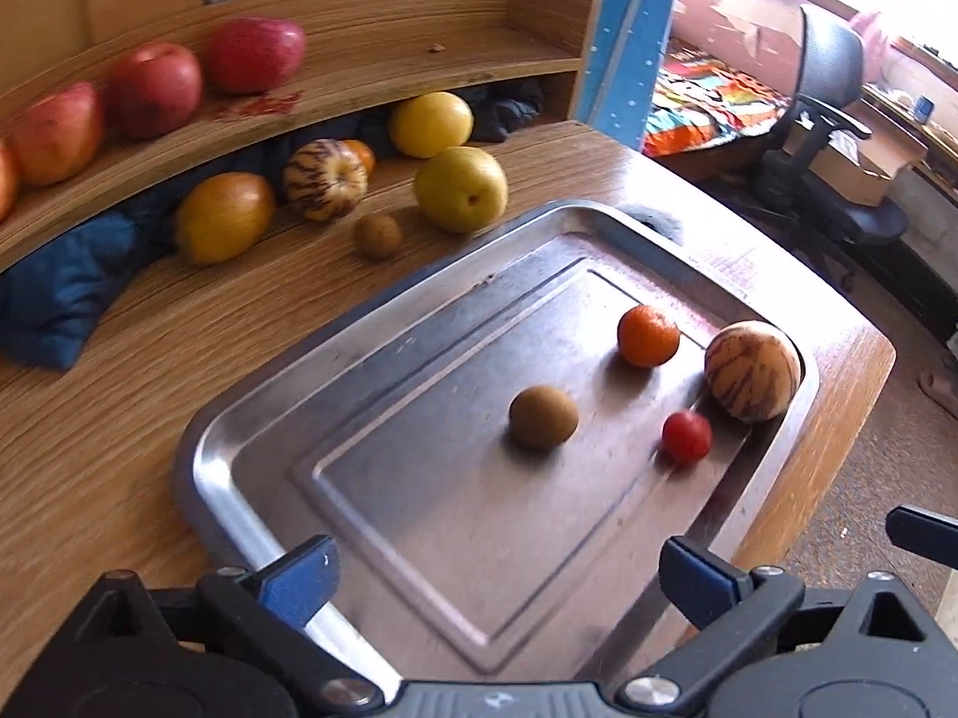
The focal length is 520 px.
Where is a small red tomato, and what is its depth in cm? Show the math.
Position in the image: (687, 434)
Opposite edges: (686, 409), (686, 463)
Size in the image = 463 - 409 = 54 px
True size ≈ 2.5 cm
Distance from the camera = focal length × true size / size in the image = 520 × 2.5 / 54 = 24.1 cm
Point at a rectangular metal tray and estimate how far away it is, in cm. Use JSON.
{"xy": [493, 560], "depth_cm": 19.8}
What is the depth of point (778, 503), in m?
0.228
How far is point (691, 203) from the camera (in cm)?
37.4
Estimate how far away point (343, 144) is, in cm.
27.4
